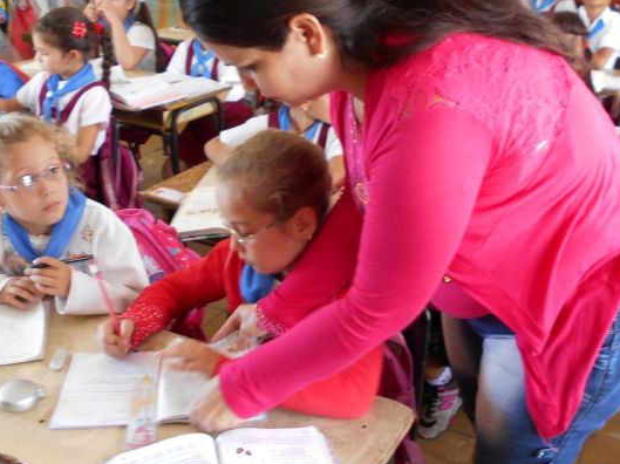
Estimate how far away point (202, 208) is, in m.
2.10
